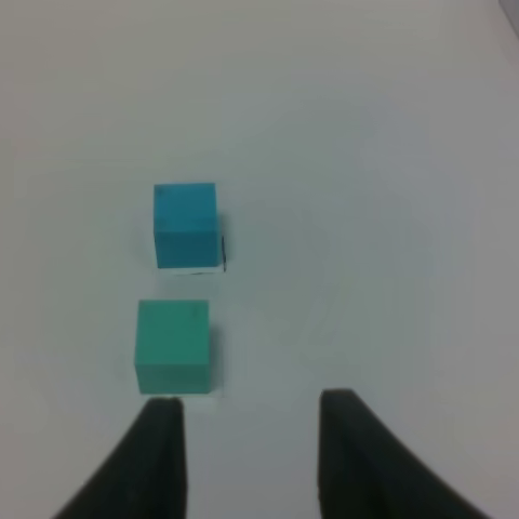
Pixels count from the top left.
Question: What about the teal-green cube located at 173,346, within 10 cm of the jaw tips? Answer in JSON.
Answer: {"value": false}

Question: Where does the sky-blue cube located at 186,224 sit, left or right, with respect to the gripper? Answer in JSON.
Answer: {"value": "left"}

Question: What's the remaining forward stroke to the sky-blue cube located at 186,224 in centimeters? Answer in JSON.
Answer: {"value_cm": 28.8}

